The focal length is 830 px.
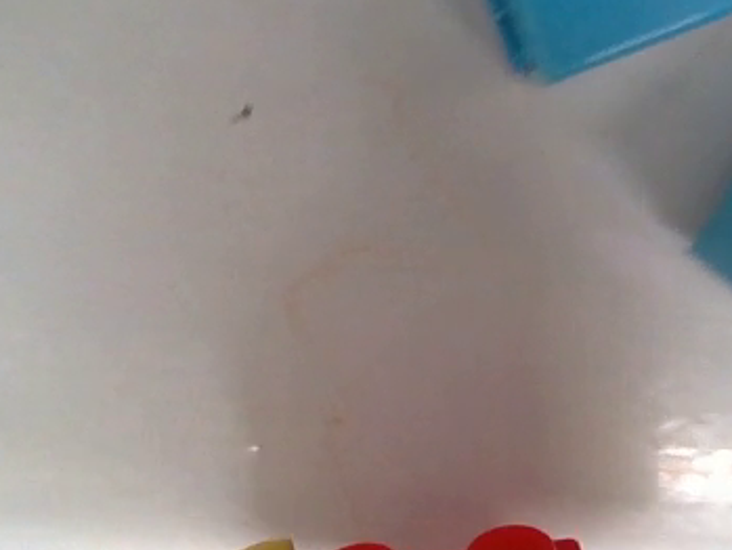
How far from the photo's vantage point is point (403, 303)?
0.104 m

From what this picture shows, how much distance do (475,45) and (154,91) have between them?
39mm

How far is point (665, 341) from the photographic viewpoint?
102 millimetres

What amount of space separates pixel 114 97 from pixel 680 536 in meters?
0.093

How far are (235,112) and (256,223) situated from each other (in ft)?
0.045

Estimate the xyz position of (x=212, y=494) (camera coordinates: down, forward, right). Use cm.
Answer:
(3.0, 11.4, -2.1)

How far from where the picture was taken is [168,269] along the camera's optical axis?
107 mm

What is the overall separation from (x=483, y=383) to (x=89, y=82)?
61 millimetres

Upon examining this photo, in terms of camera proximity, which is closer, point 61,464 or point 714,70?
point 714,70

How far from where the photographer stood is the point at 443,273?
0.103 m

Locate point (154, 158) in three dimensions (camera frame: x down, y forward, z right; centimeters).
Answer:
(-1.4, 10.4, -2.6)

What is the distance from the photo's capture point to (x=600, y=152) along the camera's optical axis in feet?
0.320

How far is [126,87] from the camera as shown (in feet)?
0.335

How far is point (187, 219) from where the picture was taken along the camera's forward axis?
0.105 meters

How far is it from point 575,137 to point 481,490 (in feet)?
0.157

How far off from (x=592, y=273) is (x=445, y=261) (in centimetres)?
1.8

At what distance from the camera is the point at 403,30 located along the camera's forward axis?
97 millimetres

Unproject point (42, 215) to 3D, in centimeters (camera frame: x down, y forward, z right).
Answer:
(-0.7, 10.7, -4.0)

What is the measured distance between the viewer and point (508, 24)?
0.093 metres
